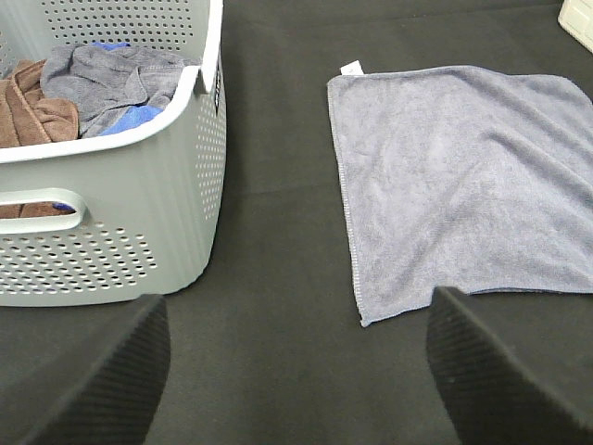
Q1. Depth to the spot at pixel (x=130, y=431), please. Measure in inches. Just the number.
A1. 3.7

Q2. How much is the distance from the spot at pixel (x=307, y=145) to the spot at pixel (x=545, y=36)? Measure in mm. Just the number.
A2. 418

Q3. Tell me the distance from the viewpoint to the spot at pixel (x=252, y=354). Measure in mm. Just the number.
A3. 367

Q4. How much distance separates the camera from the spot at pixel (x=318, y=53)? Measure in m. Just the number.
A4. 0.645

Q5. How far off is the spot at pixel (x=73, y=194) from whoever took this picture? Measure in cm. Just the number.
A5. 27.2

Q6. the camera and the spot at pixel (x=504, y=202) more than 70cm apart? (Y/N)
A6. N

